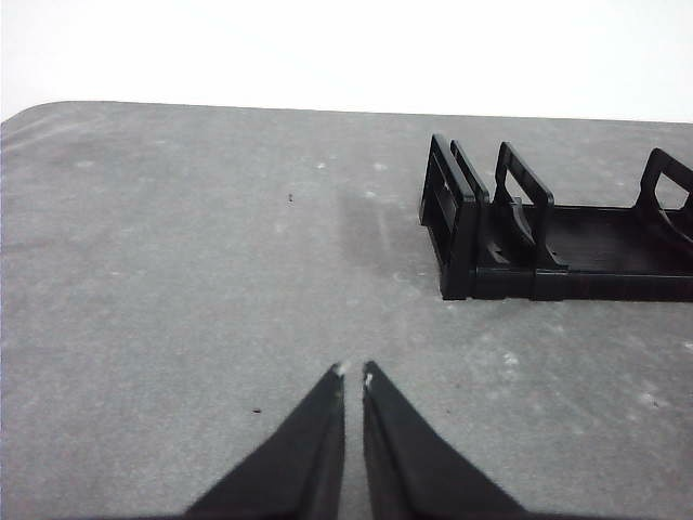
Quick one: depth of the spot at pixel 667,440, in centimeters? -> 25.4 centimeters
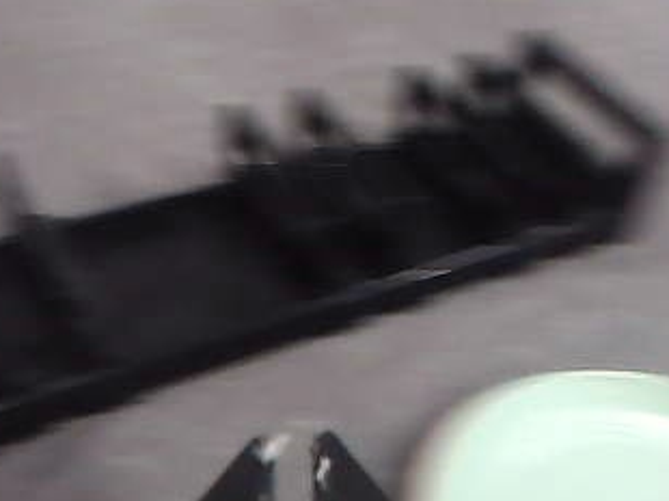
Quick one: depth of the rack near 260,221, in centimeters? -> 55.1 centimeters
